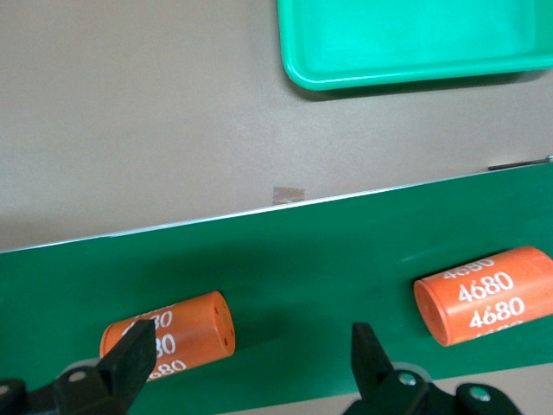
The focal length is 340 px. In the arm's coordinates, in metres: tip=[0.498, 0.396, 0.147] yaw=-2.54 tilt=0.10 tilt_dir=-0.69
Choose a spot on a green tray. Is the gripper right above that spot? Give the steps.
Green tray: at (339, 43)
Spot straight below the gripper: (266, 286)
Gap right in the picture ≈ 0.067 m
Gap up in the picture ≈ 0.207 m
Picture right, in the arm's axes = (cos(yaw), sin(yaw)) = (cos(-2.54), sin(-2.54)) = (-0.824, -0.566)
Picture up, in the arm's axes = (-sin(yaw), cos(yaw)) = (0.566, -0.824)
Move = gap right × picture right + gap up × picture up = 0.067 × (-0.824, -0.566) + 0.207 × (0.566, -0.824) = (0.062, -0.208) m
New position = tip + move = (0.498, 0.396) + (0.062, -0.208) = (0.560, 0.188) m
Length of the move = √(0.062² + (-0.208)²) = 0.217 m
Lined up (within 0.02 m)? 0.217 ≥ 0.02, so no
